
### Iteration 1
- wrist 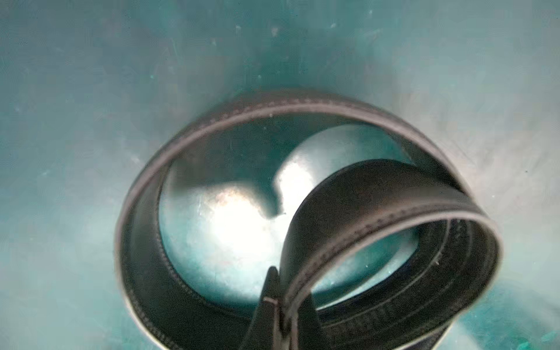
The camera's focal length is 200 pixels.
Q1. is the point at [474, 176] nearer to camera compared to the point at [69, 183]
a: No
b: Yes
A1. a


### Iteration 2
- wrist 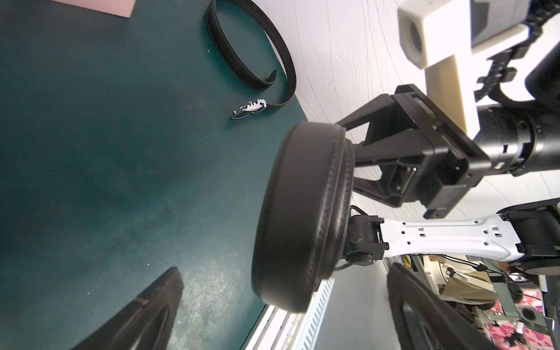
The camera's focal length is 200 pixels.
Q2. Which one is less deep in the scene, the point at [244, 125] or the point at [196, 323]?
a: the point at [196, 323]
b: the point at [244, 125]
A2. a

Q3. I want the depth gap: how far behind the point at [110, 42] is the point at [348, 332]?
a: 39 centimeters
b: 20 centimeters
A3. b

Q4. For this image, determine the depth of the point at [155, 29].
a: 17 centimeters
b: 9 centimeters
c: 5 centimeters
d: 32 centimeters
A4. d

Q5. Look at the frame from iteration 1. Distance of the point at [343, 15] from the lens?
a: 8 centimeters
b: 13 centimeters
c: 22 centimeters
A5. a

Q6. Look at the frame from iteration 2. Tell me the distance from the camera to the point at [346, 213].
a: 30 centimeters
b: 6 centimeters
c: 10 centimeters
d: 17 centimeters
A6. c

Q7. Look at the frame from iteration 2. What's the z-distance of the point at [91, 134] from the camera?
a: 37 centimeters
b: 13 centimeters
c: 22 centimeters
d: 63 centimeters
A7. c

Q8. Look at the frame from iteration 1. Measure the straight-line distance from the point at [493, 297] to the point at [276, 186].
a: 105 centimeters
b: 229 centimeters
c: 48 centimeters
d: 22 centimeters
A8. d

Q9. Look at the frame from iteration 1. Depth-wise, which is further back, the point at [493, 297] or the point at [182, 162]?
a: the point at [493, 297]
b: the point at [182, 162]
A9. a

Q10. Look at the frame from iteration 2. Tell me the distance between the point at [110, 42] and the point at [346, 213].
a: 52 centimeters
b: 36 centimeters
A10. b

